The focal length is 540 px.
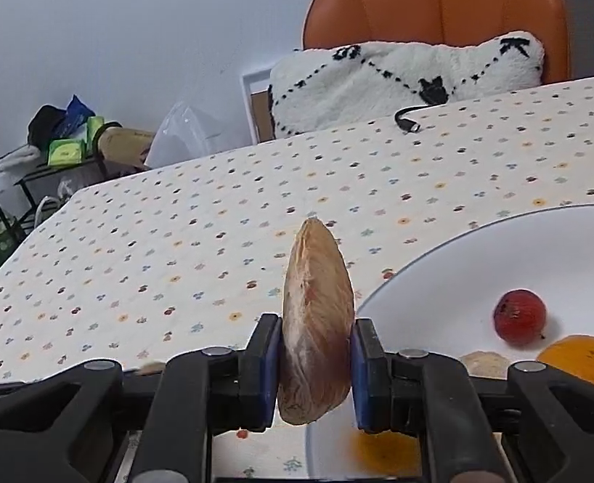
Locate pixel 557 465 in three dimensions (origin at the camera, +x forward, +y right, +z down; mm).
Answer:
(63, 35, 31)

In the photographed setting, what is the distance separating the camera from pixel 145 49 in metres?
1.723

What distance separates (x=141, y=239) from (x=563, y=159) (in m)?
0.332

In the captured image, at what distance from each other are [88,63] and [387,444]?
1921 millimetres

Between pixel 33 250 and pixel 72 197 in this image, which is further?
pixel 72 197

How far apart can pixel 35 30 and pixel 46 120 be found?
0.347 meters

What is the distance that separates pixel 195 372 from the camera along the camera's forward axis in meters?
0.090

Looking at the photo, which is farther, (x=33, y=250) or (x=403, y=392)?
(x=33, y=250)

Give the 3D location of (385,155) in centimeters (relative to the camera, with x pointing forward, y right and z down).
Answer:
(43.3, 7.2, -7.0)

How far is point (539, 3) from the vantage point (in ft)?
2.223

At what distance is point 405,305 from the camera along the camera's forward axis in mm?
231

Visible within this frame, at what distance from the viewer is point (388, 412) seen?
3.78 inches

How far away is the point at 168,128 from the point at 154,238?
125.6 cm

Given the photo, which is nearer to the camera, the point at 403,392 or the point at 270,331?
the point at 403,392

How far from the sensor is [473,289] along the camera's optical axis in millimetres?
236

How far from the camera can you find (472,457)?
0.064 metres

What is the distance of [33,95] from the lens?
1888 mm
